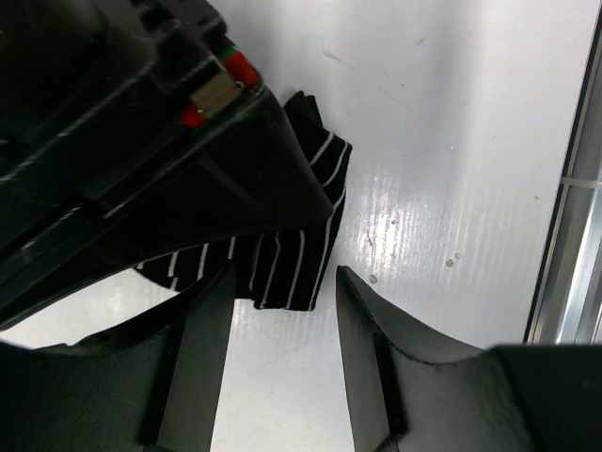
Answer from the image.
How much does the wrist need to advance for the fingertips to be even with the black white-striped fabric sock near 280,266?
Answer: Something like 1.5cm.
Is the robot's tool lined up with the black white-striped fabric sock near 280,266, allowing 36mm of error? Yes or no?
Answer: Yes.
